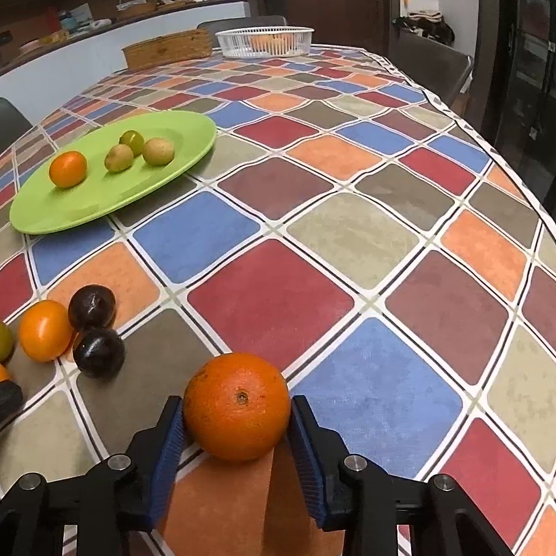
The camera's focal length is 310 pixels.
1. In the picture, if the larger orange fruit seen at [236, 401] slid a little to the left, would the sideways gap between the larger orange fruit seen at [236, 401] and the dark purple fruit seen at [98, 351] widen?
No.
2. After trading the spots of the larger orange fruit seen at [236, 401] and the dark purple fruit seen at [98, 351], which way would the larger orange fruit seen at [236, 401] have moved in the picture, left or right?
Left.
